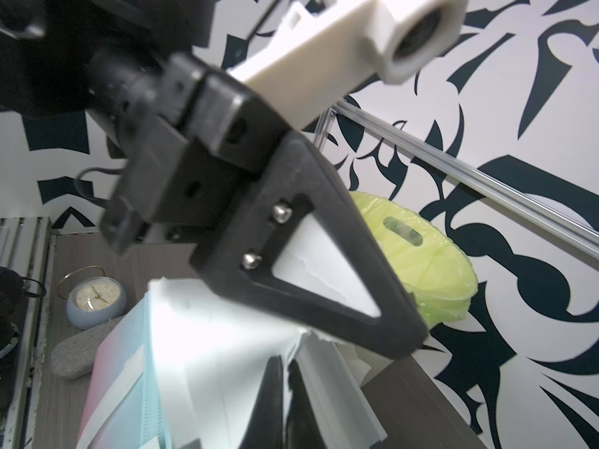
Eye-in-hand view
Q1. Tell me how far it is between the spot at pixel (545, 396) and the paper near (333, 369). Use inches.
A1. 19.5 in

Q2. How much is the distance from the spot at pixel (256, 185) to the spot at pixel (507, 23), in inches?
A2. 25.5 in

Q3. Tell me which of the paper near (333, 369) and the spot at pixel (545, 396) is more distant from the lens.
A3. the spot at pixel (545, 396)

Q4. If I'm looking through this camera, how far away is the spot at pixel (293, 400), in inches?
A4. 2.8 in

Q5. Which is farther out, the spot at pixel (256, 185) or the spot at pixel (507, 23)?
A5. the spot at pixel (507, 23)

